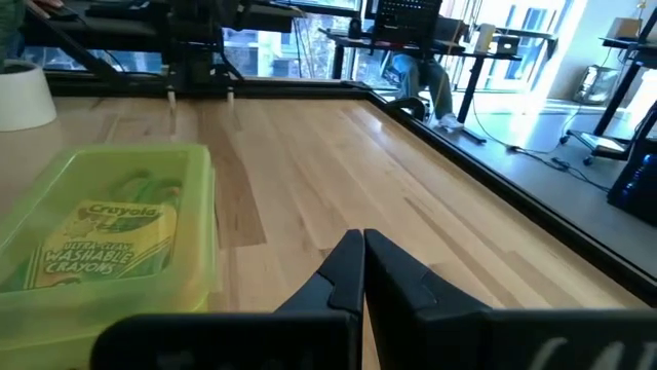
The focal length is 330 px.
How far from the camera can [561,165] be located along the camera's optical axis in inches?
113.16

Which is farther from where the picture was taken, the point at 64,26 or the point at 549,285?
the point at 64,26

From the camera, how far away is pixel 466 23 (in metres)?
2.618

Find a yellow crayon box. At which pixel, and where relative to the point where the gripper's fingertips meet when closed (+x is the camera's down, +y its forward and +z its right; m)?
(98,242), offset (0.020, 0.113, -0.172)

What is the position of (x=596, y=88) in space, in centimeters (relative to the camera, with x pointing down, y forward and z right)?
(-127.3, 432.5, 342.8)

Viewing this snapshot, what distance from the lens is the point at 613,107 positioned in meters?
3.244

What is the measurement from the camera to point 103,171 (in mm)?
308

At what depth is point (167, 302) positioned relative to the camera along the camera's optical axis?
0.614 ft

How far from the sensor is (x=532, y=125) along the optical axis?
12.237 ft

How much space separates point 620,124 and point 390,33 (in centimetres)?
315.1

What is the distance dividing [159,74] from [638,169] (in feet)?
9.473

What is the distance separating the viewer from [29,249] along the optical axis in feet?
0.687

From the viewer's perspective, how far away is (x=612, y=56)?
13.668 ft

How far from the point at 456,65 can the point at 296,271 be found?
11.842ft

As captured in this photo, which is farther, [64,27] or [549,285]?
[64,27]

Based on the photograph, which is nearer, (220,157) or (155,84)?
(220,157)

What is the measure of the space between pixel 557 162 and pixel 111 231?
3.436 meters

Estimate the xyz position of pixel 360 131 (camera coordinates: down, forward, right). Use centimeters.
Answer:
(-9.9, 60.4, 4.5)
